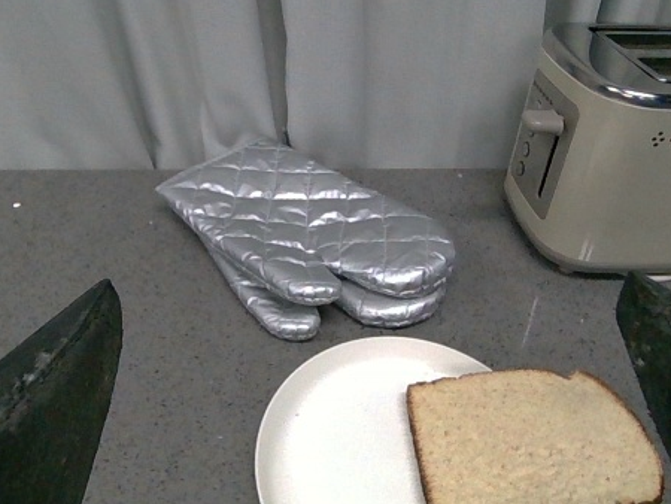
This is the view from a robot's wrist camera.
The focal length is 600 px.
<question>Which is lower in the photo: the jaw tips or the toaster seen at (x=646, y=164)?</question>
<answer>The jaw tips are lower in the photo.</answer>
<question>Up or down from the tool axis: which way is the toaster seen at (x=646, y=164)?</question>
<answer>Shift down.</answer>
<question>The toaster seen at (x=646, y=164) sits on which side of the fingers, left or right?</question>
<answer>From what I can see, right.</answer>
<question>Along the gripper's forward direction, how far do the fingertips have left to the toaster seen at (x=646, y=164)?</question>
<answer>32.5 centimetres more.</answer>
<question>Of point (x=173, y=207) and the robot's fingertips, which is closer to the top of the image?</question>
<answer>Point (x=173, y=207) is closer to the top edge than the robot's fingertips.</answer>
